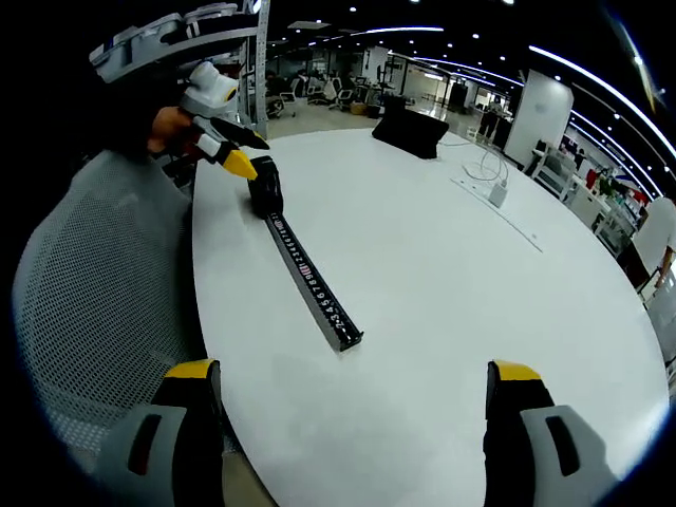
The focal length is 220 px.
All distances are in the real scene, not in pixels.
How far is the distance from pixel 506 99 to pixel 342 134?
5794mm

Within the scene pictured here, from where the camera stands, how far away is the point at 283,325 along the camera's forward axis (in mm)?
223

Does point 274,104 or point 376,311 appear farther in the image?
point 274,104

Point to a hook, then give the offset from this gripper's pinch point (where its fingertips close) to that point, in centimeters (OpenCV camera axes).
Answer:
(349, 340), offset (-0.2, 1.4, 7.4)

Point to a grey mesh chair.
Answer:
(96,297)

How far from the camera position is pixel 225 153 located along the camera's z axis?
9.59 inches

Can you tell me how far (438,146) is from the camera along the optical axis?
0.724 meters

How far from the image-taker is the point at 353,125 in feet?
10.533

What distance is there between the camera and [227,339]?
0.202 m

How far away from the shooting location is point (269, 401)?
16.7cm

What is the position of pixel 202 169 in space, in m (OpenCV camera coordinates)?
(-0.384, -0.240, 0.472)

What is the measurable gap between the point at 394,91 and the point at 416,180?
5341mm

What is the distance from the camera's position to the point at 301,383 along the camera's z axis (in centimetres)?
18.3

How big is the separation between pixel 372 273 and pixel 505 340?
20.1cm

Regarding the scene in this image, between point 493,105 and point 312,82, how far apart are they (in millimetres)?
4455

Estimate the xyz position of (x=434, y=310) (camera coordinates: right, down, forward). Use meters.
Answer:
(0.105, 0.061, 0.249)

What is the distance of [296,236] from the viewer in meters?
0.317

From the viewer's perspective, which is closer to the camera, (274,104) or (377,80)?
(274,104)

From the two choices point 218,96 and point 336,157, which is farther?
point 336,157
